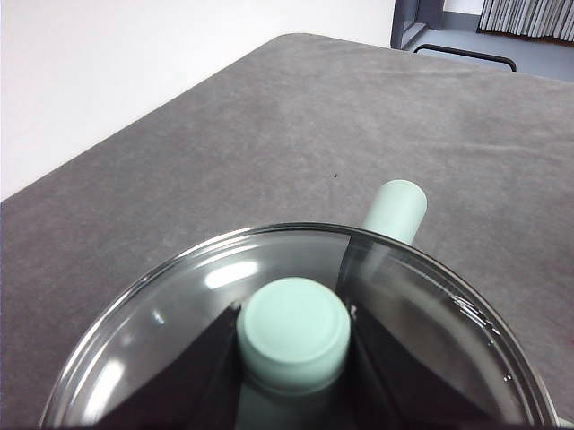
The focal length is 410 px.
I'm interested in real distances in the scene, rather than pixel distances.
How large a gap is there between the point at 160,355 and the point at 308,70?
0.582 m

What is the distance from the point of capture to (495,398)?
14.1 centimetres

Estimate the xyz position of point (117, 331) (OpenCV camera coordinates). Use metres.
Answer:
(-0.067, 0.044, 0.157)

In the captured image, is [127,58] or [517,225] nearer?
[517,225]

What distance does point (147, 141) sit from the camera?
0.510 m

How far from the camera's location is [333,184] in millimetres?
442

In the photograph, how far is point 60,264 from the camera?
365 mm

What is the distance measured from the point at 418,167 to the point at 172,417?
43.3cm

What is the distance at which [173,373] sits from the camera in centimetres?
8.2

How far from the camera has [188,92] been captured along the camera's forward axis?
1.991 ft

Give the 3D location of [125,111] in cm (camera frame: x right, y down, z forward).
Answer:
(-21.9, -13.6, 53.3)

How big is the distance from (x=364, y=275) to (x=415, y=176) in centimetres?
29.6

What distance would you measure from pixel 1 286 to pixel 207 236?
177 mm

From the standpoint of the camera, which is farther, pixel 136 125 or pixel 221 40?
pixel 221 40

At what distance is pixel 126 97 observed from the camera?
528 mm

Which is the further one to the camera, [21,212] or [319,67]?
[319,67]

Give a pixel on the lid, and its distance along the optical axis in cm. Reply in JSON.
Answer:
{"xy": [180, 305], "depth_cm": 17.0}

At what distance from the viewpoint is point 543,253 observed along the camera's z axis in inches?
14.36
